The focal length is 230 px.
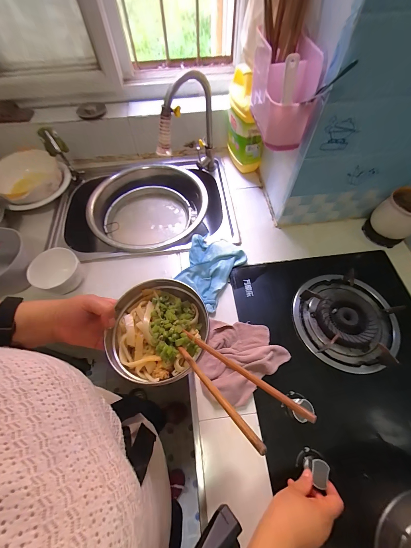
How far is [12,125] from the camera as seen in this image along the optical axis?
0.621m

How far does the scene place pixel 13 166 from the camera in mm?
633

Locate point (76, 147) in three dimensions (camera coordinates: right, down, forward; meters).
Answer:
(-0.403, -0.396, 0.721)

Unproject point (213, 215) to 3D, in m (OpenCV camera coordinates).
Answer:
(0.028, -0.199, 0.784)

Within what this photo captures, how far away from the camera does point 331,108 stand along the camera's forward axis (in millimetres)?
378

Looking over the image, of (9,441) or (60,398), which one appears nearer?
(9,441)

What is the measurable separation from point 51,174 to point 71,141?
5.37 inches

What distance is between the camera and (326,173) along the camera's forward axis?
48.9 cm

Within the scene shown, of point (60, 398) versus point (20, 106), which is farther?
point (20, 106)

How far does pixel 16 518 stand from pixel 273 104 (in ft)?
1.792

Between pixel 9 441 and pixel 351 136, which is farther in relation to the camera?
pixel 351 136

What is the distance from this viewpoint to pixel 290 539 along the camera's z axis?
0.897 feet

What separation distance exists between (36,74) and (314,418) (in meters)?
0.934

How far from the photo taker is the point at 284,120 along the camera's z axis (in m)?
0.400

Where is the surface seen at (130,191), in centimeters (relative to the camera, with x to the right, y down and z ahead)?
(-23.8, -26.2, 73.2)

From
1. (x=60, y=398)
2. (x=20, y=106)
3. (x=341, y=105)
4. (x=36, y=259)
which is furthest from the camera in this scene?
(x=20, y=106)

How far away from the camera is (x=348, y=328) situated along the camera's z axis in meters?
0.480

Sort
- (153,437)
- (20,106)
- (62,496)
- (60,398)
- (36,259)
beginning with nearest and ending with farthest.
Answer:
(62,496) → (60,398) → (153,437) → (36,259) → (20,106)

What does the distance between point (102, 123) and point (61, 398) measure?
0.710 metres

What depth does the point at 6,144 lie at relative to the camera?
2.109 feet

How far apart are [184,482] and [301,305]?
82.9 cm

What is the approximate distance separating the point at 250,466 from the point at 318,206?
1.856 ft

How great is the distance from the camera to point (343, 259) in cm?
56.5
